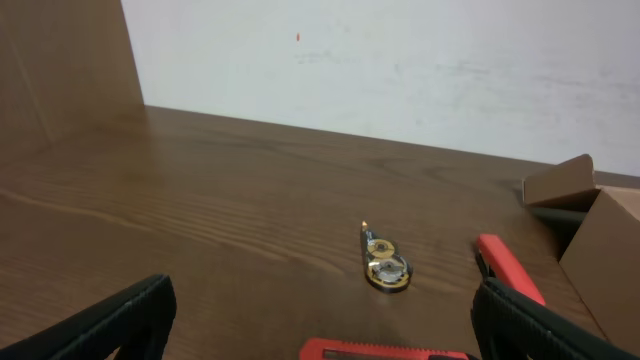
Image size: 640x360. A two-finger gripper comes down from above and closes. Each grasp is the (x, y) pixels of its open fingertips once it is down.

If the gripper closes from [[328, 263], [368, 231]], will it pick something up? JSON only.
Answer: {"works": false, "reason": "slips"}

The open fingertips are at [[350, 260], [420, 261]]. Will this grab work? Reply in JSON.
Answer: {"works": true}

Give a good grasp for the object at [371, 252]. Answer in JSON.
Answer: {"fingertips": [[355, 288], [400, 244]]}

